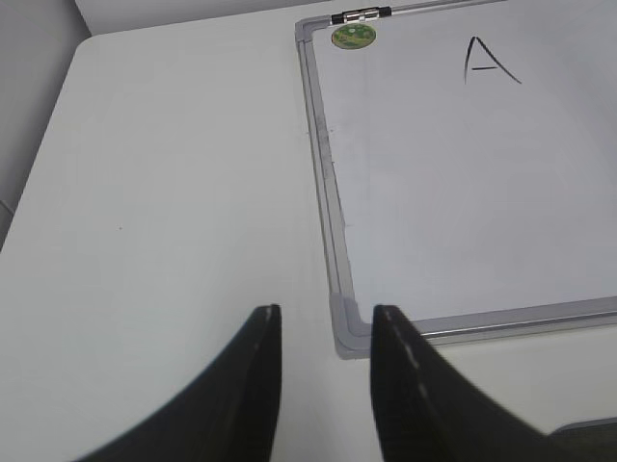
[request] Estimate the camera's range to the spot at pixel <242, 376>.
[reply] 8.5 cm from the camera.
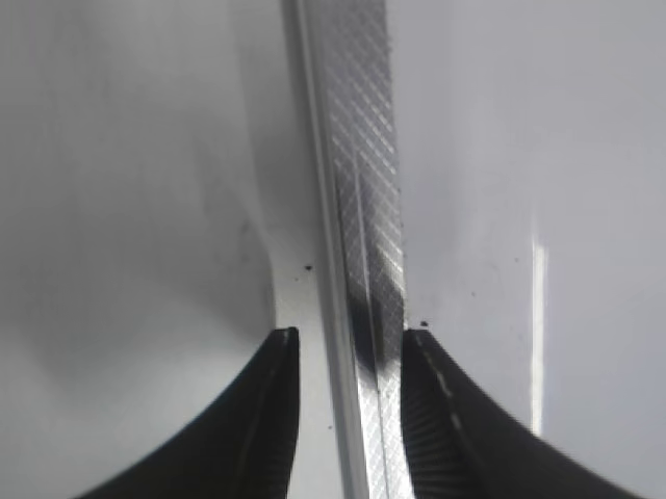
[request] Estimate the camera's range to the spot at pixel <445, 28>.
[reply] 11.2 cm from the camera.
